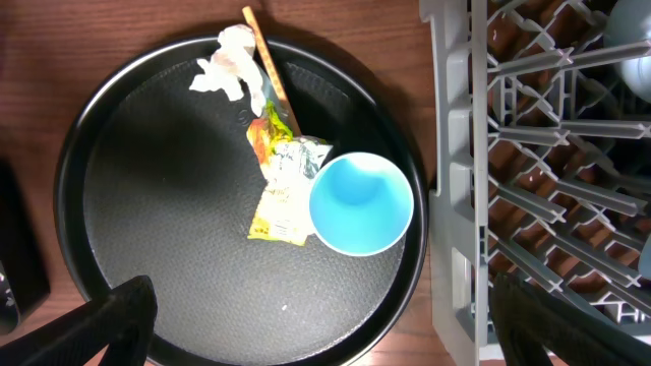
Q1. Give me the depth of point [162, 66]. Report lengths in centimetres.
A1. Somewhere near 30.1 centimetres.

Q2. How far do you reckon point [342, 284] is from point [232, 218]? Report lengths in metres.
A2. Roughly 0.131 metres.

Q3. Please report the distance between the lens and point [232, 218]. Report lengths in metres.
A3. That's 0.332 metres.

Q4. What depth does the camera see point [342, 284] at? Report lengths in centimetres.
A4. The camera is 34.1 centimetres from point [342, 284].

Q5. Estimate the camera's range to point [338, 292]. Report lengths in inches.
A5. I'd say 13.5 inches.

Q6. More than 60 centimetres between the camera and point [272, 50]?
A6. No.

